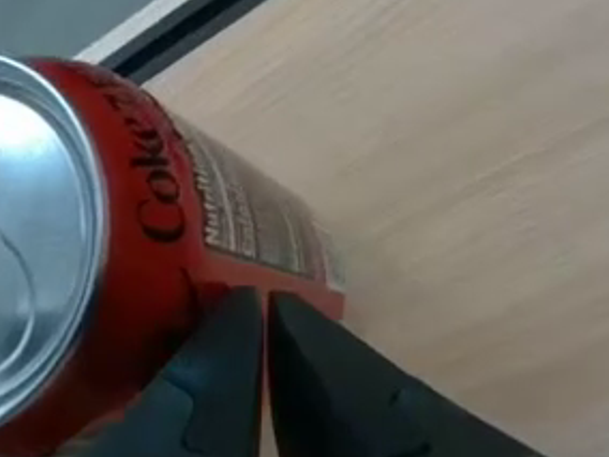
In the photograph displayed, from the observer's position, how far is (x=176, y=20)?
257 millimetres

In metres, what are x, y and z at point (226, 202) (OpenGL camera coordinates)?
(-0.013, 0.004, -0.117)

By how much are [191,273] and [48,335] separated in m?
0.02

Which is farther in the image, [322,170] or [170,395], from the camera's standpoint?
[322,170]

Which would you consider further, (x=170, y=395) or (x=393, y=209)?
(x=393, y=209)

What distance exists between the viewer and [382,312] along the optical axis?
197mm

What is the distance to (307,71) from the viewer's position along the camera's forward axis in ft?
0.69

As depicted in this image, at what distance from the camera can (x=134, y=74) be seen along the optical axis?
0.863 ft

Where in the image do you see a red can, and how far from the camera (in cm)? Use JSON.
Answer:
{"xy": [54, 264], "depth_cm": 9.5}

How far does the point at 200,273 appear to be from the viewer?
105 mm

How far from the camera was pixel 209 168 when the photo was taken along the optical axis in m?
0.12

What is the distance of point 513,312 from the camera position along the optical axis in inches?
7.45

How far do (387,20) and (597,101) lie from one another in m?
0.06

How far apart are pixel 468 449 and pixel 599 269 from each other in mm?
136

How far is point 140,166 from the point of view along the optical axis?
101 millimetres

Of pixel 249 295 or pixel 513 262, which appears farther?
pixel 513 262

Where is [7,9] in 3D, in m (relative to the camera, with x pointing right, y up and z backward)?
(-0.608, 0.449, -1.335)

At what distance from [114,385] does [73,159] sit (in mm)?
33
